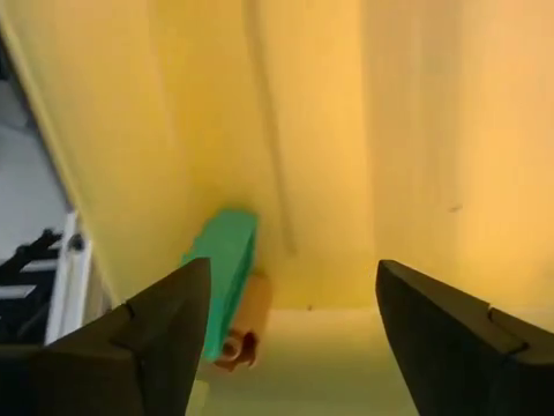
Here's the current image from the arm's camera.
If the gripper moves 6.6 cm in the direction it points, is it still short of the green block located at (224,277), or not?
Nope.
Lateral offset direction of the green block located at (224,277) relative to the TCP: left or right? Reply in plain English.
Left, as far as I can tell.
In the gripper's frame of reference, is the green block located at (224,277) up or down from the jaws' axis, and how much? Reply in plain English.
Shift 2.1 cm down to line up.
